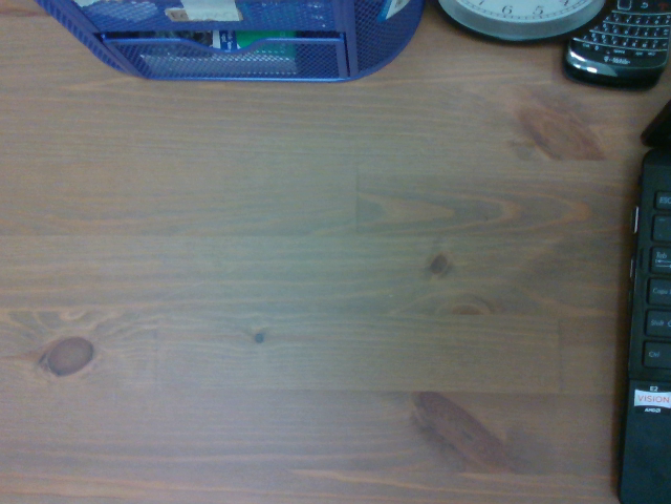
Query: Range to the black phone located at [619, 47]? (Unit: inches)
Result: That's 14.0 in.
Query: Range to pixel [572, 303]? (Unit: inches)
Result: That's 14.1 in.
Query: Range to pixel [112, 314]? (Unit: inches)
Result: That's 14.8 in.
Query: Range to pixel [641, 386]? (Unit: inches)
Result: That's 13.1 in.
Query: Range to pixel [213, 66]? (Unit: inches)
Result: That's 14.5 in.
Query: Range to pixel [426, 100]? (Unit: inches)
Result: That's 14.8 in.
